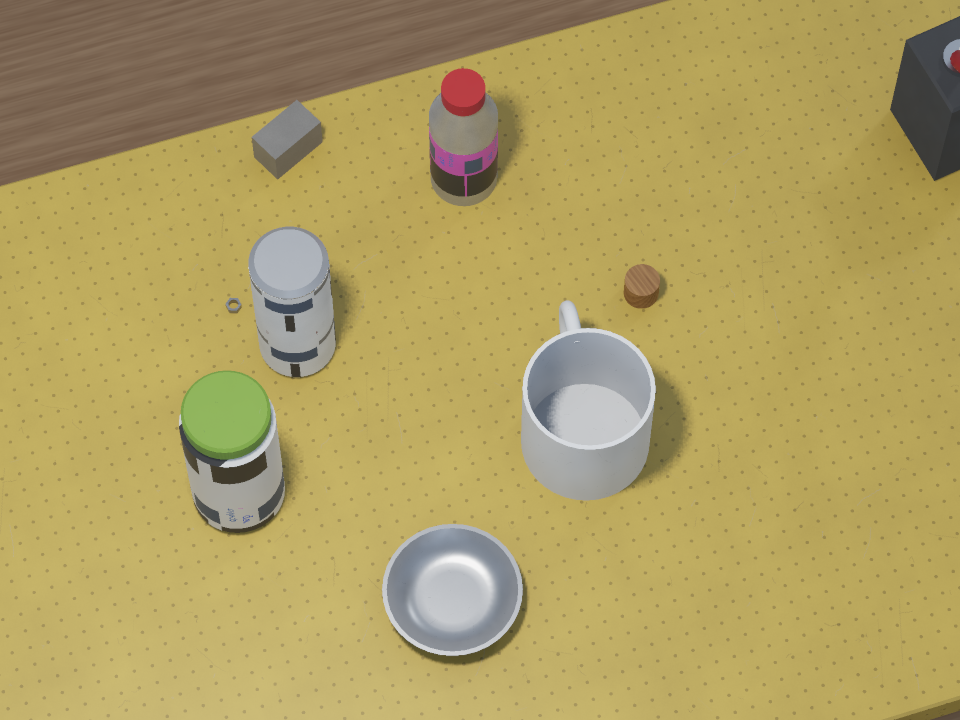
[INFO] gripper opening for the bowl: 0.3 ft
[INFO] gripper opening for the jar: 0.2 ft
